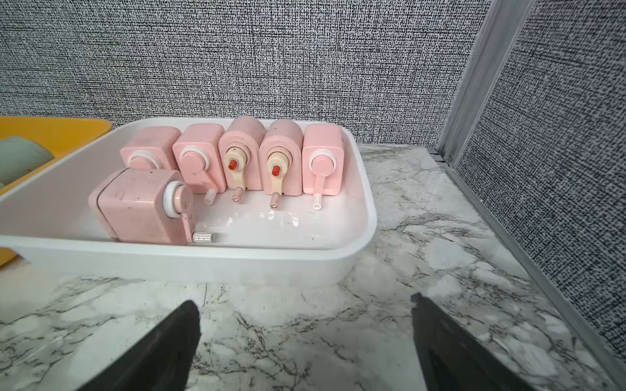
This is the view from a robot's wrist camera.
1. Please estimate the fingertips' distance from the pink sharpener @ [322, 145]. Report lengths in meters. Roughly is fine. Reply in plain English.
The pink sharpener @ [322, 145] lies roughly 0.20 m from the fingertips.
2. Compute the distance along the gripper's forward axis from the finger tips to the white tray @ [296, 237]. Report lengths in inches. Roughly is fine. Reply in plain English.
The fingertips would draw level with the white tray @ [296, 237] after a forward move of 6 in.
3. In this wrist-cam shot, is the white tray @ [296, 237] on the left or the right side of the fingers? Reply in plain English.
Aligning the TCP with the white tray @ [296, 237] requires a shift to the left.
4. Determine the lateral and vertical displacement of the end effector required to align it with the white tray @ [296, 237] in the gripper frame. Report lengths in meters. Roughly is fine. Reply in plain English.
The alignment correction needed for the white tray @ [296, 237] in the gripper frame is 0.01 m to the left and 0.08 m down.
